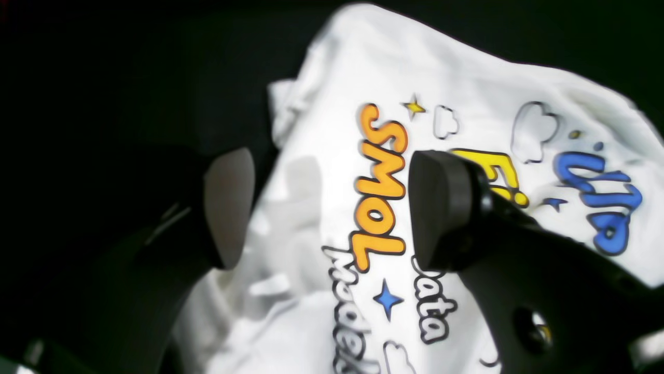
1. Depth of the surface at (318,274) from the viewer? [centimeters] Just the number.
22.9
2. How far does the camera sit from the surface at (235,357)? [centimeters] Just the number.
20.2
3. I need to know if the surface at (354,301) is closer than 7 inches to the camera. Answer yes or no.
no
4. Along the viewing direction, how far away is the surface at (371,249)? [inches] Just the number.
9.5
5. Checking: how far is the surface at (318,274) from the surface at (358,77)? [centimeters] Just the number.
19.5
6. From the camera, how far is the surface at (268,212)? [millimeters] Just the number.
237
